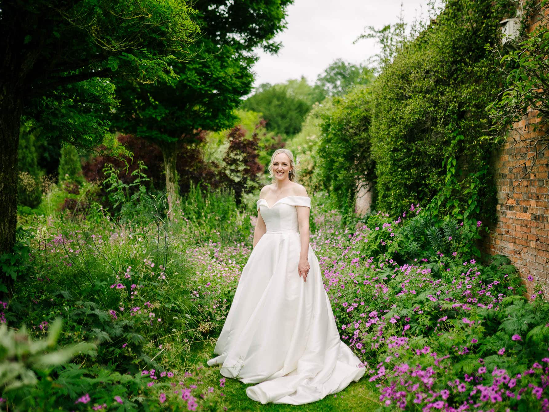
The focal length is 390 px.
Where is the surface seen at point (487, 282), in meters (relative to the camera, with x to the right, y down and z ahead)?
(2.60, 0.93, 4.65)

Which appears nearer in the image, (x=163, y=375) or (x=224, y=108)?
(x=163, y=375)

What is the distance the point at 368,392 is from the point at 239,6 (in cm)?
767

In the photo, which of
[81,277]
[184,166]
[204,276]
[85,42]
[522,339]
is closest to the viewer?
[522,339]

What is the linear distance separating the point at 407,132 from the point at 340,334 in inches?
136

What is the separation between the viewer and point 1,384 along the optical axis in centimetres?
203

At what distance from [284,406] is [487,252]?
12.3 feet

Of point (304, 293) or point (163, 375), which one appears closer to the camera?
point (163, 375)

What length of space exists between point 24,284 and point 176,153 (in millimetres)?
6173

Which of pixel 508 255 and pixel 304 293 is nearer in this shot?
pixel 304 293

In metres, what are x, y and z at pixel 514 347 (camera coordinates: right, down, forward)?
(1.86, 1.09, 2.94)

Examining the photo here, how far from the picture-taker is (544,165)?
4.28m

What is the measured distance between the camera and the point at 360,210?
9.61 meters

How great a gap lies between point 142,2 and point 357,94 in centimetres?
617

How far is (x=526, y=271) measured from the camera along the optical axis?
4582 mm

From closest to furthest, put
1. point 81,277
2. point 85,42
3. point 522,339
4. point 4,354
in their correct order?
point 4,354, point 522,339, point 85,42, point 81,277

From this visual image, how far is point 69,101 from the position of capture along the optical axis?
4147 mm

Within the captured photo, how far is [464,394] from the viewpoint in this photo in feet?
8.66

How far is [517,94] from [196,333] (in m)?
4.21

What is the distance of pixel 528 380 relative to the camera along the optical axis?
96.0 inches

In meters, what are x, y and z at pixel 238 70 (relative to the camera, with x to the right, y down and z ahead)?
(-0.76, -2.90, 8.29)

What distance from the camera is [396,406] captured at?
2.86 metres

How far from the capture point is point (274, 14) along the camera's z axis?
835 cm
